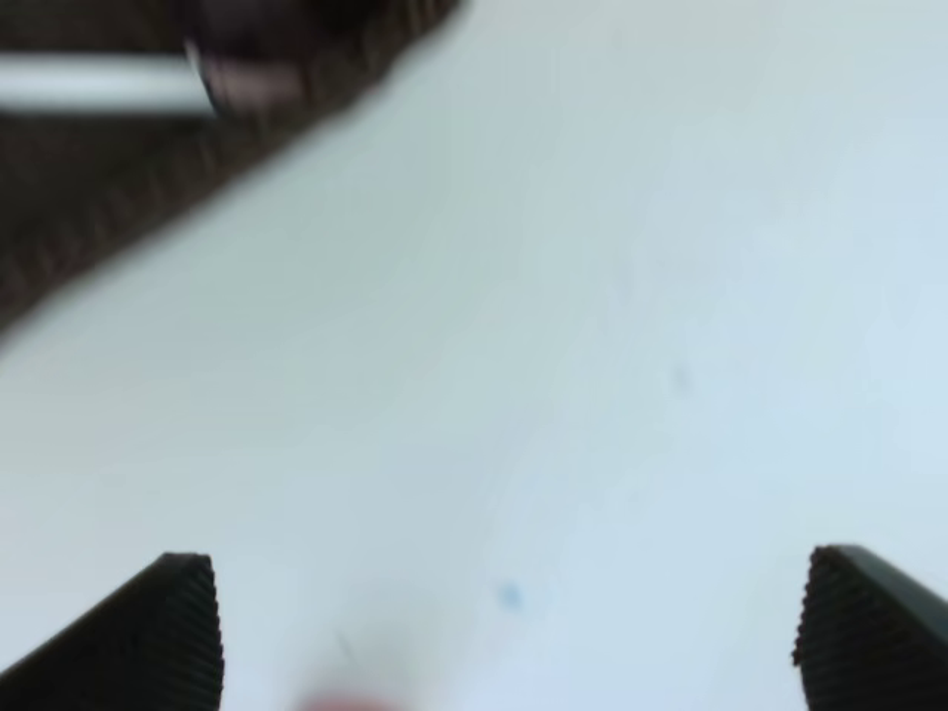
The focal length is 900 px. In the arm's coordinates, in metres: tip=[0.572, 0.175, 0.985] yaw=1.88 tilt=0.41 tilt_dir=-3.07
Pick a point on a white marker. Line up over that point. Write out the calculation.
White marker: at (97, 85)
Where the gripper would land: (425, 430)
Gap right in the picture ≈ -0.129 m
Gap up in the picture ≈ 0.140 m
Picture right, in the arm's axes = (cos(yaw), sin(yaw)) = (cos(1.88), sin(1.88)) = (-0.304, 0.953)
Picture up, in the arm's axes = (-sin(yaw), cos(yaw)) = (-0.953, -0.304)
Move = gap right × picture right + gap up × picture up = -0.129 × (-0.304, 0.953) + 0.140 × (-0.953, -0.304) = (-0.094, -0.165) m
Target = tip + move = (0.572, 0.175) + (-0.094, -0.165) = (0.478, 0.010) m
Distance to move = √((-0.094)² + (-0.165)²) = 0.190 m
Lined up before moving (within 0.02 m)? 0.190 ≥ 0.02, so no
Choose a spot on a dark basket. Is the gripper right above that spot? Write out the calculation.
Dark basket: at (89, 206)
Where the gripper would land: (425, 430)
Gap right in the picture ≈ -0.134 m
Gap up in the picture ≈ 0.092 m
Picture right, in the arm's axes = (cos(yaw), sin(yaw)) = (cos(1.88), sin(1.88)) = (-0.304, 0.953)
Picture up, in the arm's axes = (-sin(yaw), cos(yaw)) = (-0.953, -0.304)
Move = gap right × picture right + gap up × picture up = -0.134 × (-0.304, 0.953) + 0.092 × (-0.953, -0.304) = (-0.047, -0.156) m
Target = tip + move = (0.572, 0.175) + (-0.047, -0.156) = (0.525, 0.019) m
Distance to move = √((-0.047)² + (-0.156)²) = 0.163 m
Lined up (within 0.02 m)? 0.163 ≥ 0.02, so no
